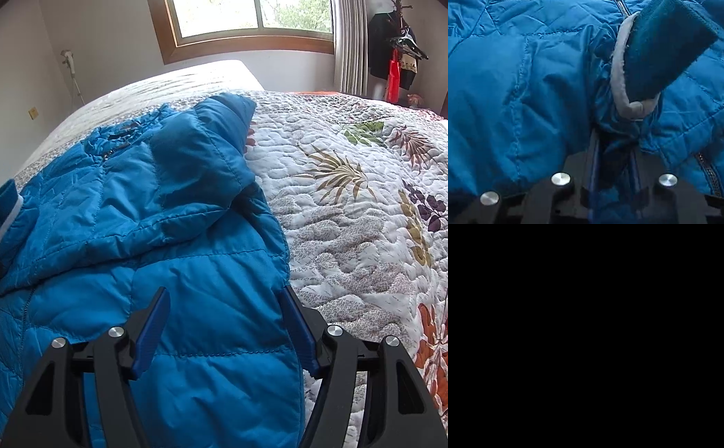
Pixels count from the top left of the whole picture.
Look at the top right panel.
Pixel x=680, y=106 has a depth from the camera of 155 millimeters.
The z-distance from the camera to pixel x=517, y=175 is 122 millimeters.
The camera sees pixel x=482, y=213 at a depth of 66 millimeters.
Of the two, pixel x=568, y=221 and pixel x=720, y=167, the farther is pixel x=720, y=167.
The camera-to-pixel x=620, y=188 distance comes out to 131 millimeters.
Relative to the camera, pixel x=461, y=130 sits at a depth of 127 millimeters.
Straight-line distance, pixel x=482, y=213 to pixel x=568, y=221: 28 millimeters.
